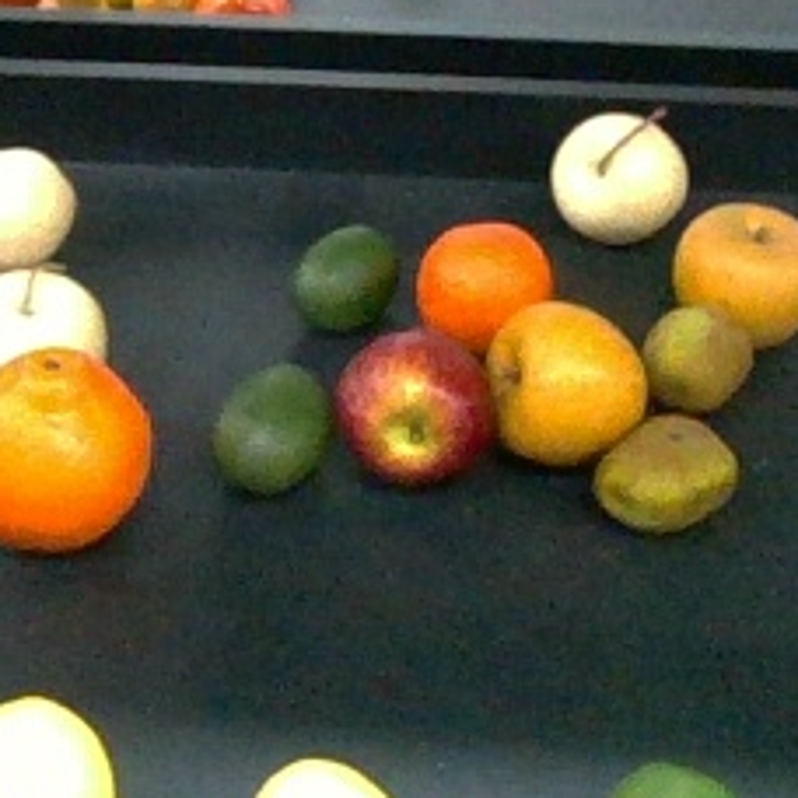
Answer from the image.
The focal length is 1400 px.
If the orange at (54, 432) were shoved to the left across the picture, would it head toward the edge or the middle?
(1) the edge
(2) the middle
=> 1
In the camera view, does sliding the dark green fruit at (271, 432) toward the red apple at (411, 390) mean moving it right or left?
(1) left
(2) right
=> 2
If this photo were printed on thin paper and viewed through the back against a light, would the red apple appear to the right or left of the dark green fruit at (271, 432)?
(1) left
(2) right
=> 1
